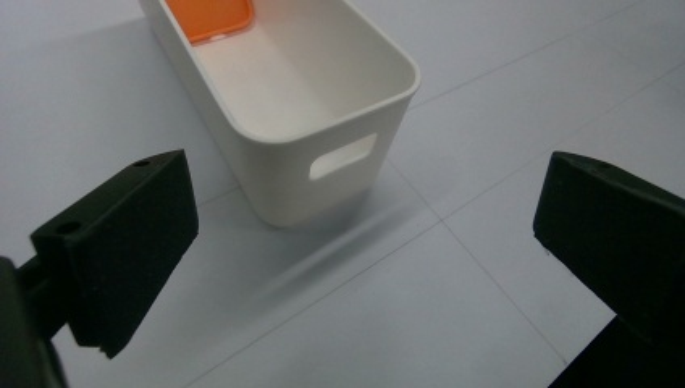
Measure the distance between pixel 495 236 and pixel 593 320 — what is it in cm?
7.4

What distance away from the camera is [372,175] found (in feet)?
0.743

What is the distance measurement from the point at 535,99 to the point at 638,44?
0.593 feet

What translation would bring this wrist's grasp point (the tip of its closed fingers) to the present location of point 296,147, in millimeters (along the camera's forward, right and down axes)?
(41, -24, -15)

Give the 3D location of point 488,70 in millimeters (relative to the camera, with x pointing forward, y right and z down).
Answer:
(333, 139, -118)

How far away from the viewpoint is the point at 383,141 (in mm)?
194

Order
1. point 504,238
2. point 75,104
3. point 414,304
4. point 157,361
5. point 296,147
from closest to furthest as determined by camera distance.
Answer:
point 296,147 < point 157,361 < point 414,304 < point 504,238 < point 75,104

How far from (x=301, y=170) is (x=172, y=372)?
0.398 feet

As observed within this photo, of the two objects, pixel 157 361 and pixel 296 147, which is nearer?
pixel 296 147

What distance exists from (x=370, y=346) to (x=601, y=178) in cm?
15.4

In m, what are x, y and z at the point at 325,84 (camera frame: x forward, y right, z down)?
(0.264, -0.013, -0.082)

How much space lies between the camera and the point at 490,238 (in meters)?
0.237

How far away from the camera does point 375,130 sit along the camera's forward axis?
17.5 cm

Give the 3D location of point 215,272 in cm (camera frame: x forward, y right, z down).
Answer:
(20.5, -7.5, 4.6)

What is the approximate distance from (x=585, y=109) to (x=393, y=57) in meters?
0.235

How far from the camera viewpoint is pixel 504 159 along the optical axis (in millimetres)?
275

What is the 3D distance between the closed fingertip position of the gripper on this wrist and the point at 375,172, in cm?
11.9

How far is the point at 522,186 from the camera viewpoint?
0.263m

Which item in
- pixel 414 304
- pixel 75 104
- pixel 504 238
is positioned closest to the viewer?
pixel 414 304

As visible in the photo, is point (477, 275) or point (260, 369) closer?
point (260, 369)

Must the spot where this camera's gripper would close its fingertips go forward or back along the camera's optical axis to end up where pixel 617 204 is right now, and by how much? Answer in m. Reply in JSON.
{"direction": "back", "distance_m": 0.040}

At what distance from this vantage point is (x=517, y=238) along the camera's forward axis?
0.781ft

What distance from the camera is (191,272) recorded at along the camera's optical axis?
204 mm

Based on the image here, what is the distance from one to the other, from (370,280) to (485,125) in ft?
0.560

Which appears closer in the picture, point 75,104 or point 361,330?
point 361,330

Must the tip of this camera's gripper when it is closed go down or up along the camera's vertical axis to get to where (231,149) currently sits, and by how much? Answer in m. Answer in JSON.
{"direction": "up", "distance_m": 0.019}

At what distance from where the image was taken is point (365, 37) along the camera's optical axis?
199mm
